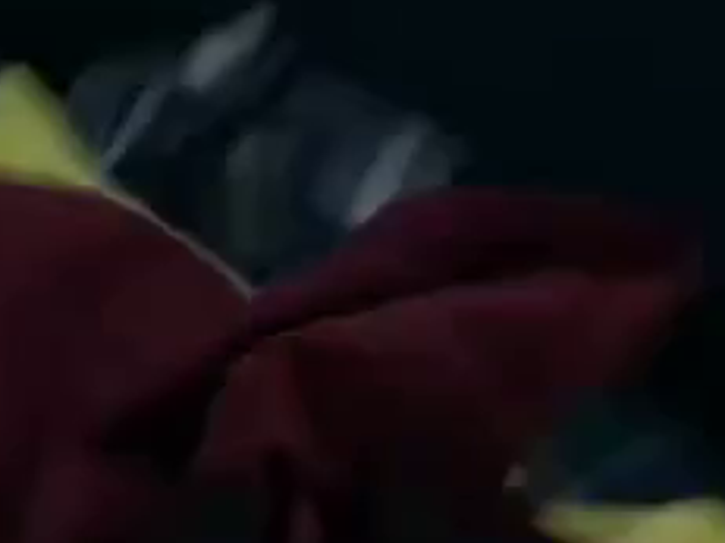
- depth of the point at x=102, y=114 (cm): 21.3
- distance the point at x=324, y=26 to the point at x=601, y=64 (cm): 5.4
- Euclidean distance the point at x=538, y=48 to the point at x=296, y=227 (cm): 5.7
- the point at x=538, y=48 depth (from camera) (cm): 19.8
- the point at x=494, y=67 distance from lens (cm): 20.4
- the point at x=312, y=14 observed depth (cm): 21.0
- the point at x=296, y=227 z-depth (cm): 21.2
